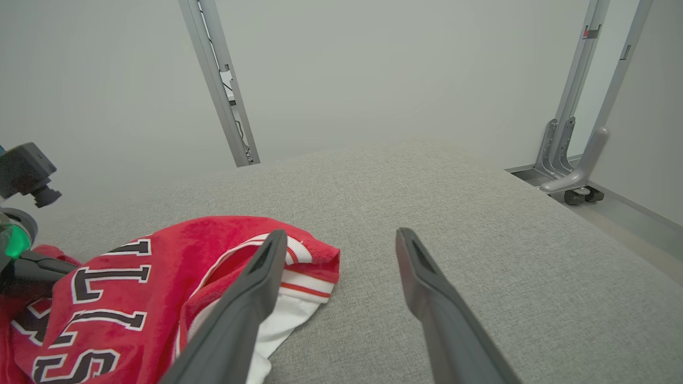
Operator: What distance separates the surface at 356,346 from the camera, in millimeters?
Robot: 184 mm.
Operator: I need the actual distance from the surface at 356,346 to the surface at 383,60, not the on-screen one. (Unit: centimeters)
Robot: 66.0 cm.
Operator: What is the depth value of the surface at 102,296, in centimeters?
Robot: 17.8 cm.
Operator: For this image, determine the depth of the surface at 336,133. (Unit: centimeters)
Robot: 74.7 cm.
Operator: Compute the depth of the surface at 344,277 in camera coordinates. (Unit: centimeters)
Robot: 23.1 cm.
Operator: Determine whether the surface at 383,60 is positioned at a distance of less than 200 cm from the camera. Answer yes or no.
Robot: Yes.
